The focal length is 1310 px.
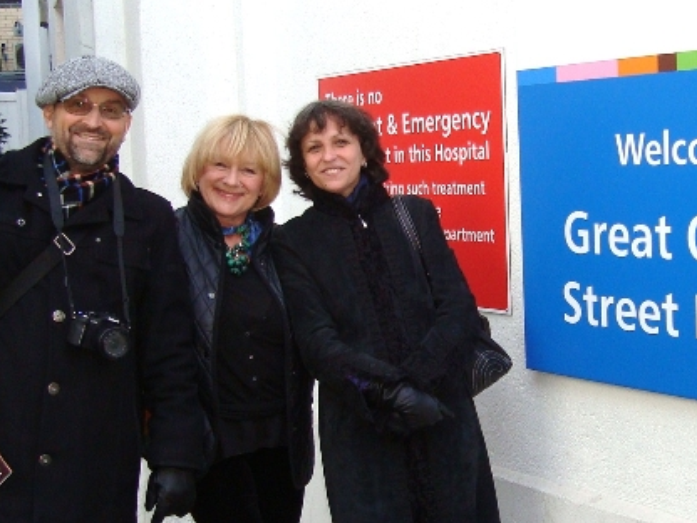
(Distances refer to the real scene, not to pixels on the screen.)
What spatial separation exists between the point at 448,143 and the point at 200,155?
904mm

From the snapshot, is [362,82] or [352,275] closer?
[352,275]

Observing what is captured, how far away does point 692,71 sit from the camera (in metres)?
3.04

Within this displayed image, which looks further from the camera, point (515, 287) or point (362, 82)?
point (362, 82)

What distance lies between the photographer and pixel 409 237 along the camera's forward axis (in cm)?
335

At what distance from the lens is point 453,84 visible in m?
3.98

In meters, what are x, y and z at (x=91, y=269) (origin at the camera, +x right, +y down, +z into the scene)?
(-0.60, 0.02, 3.11)

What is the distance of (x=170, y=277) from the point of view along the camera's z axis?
326 centimetres

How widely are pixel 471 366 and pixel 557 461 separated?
23.7 inches

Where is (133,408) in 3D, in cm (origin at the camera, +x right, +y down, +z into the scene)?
(-51, 35, 317)

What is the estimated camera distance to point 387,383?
10.2ft

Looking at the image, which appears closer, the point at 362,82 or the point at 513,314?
the point at 513,314

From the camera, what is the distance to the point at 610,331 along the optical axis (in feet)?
11.0

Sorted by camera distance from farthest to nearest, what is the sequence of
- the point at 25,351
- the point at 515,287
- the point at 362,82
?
the point at 362,82 > the point at 515,287 > the point at 25,351

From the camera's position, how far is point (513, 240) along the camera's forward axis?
148 inches

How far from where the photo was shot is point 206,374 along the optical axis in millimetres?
3389

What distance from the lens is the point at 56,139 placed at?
10.5 ft

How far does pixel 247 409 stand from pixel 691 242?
47.3 inches

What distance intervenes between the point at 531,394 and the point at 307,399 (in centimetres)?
69

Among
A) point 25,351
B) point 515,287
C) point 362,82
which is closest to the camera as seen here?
point 25,351

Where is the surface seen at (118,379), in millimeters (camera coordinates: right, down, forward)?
(-541, 279, 3129)

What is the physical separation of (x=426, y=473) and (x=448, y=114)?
1.24 metres

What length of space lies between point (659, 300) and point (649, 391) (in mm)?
254
